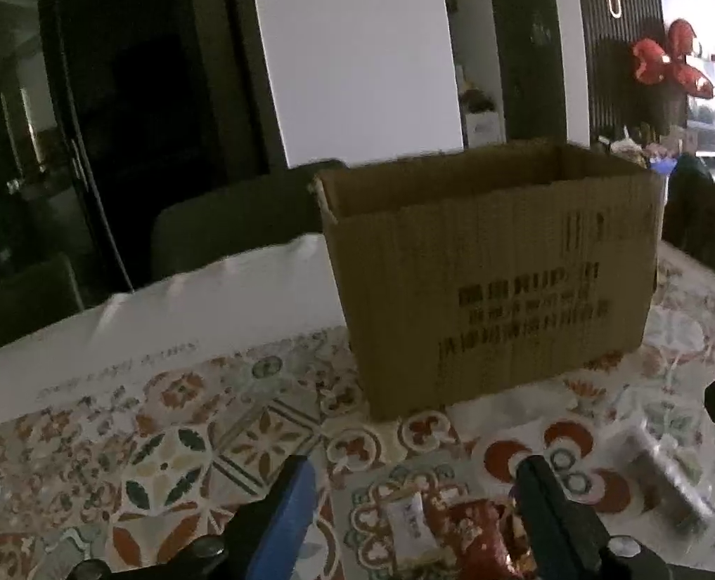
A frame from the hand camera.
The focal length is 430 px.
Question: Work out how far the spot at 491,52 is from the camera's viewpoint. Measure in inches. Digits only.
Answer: 122.9

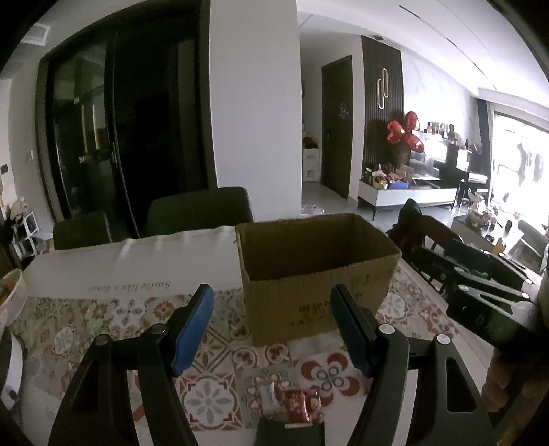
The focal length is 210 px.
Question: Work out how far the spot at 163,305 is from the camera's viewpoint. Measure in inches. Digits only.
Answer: 15.1

